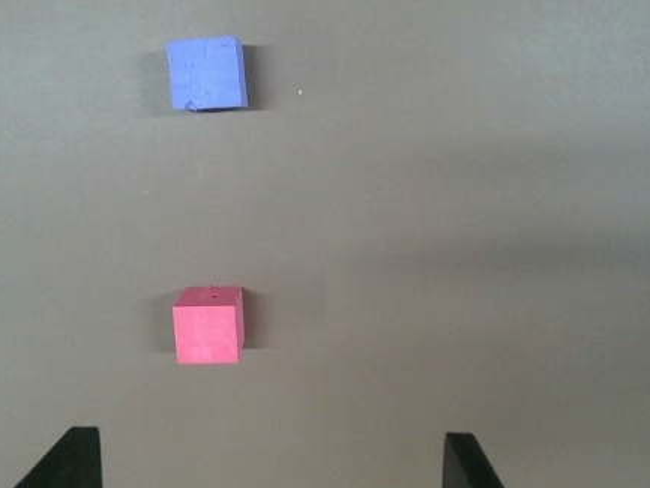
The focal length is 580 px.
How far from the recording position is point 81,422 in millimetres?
639

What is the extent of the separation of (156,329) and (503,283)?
371 mm

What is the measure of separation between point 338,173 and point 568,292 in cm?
27.5

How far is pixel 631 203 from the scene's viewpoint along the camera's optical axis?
23.69 inches

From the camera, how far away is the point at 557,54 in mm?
567

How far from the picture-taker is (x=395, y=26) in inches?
21.91

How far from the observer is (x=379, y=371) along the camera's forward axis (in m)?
0.635

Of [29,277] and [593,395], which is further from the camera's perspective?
[593,395]

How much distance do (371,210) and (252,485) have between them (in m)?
0.343

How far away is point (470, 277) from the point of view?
61.4 cm

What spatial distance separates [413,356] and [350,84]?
0.293m

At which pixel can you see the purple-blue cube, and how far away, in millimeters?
(206, 72), 505 millimeters

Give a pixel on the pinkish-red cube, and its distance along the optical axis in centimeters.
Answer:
[209,326], 55.7 centimeters

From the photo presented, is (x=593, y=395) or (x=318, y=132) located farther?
(x=593, y=395)

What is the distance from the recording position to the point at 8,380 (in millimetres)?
625

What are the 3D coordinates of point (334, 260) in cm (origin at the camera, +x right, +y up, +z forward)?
(0.9, -1.7, 60.6)

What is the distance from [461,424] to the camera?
0.652 meters

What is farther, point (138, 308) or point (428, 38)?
point (138, 308)

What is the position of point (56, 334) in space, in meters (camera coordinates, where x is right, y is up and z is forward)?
(-0.289, -0.097, 0.615)
